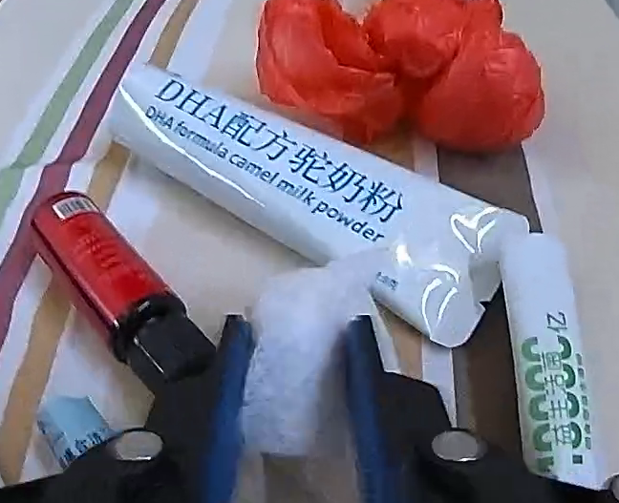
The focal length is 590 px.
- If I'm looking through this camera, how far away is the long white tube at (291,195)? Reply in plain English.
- The long white tube at (291,195) appears at a camera distance of 16.0 cm.
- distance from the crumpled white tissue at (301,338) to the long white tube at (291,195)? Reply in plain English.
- Taking depth into account, the crumpled white tissue at (301,338) and the long white tube at (291,195) are 5.6 cm apart.
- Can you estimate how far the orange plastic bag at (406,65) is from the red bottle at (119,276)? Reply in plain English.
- The 3D distance between the red bottle at (119,276) and the orange plastic bag at (406,65) comes to 10.3 cm.
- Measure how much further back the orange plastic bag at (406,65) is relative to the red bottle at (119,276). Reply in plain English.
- The depth of the orange plastic bag at (406,65) minus the depth of the red bottle at (119,276) comes out to 2.6 cm.
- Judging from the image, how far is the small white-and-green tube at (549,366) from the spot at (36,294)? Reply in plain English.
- Between the small white-and-green tube at (549,366) and the spot at (36,294), the distance is 14.6 cm.
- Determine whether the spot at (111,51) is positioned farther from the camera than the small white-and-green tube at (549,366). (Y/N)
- Y
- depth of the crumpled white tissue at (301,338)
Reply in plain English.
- Looking through the camera, the crumpled white tissue at (301,338) is about 11.4 cm away.
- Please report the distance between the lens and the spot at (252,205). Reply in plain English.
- Along the camera's viewing axis, the spot at (252,205) is 16.5 cm out.
